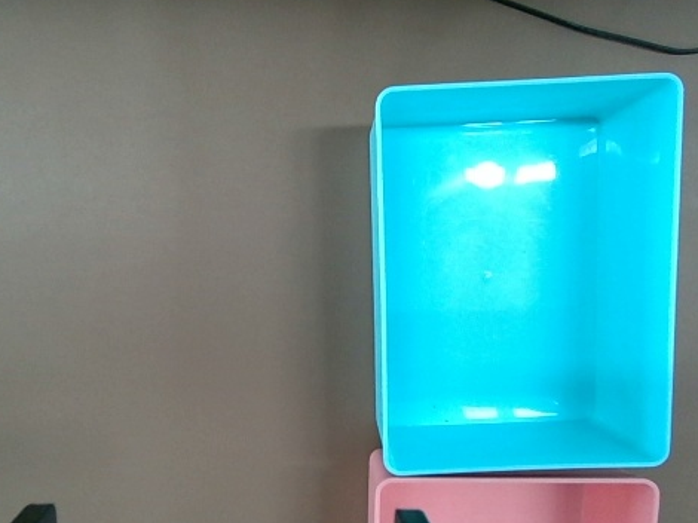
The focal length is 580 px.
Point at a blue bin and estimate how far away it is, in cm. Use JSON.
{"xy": [526, 195], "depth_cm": 55.7}
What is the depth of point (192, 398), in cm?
58.7
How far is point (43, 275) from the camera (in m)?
0.578
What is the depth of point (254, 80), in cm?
55.1
